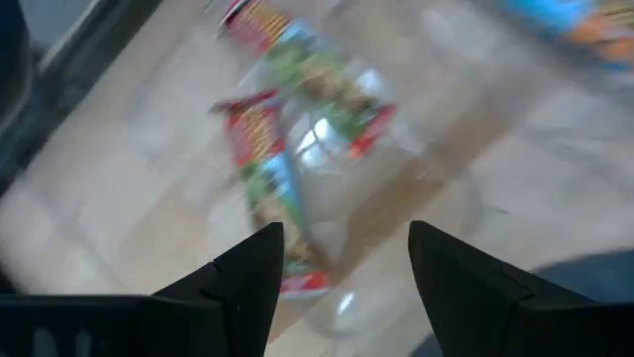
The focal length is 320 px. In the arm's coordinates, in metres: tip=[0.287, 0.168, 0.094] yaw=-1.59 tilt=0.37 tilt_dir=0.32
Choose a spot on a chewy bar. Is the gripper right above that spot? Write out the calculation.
Chewy bar: at (304, 60)
Spot straight below the gripper: (355, 210)
Offset right in the image ≈ -0.030 m
Offset up in the image ≈ 0.091 m
Image right, in the arm's axes = (cos(yaw), sin(yaw)) = (cos(-1.59), sin(-1.59)) = (-0.019, -1.000)
Image up, in the arm's axes = (-sin(yaw), cos(yaw)) = (1.000, -0.019)
Move = offset right × image right + offset up × image up = -0.030 × (-0.019, -1.000) + 0.091 × (1.000, -0.019) = (0.092, 0.028) m
Goal = tip + move = (0.287, 0.168) + (0.092, 0.028) = (0.379, 0.196) m
Length of the move = √(0.092² + 0.028²) = 0.096 m
Lined up (within 0.02 m)? 0.096 ≥ 0.02, so no
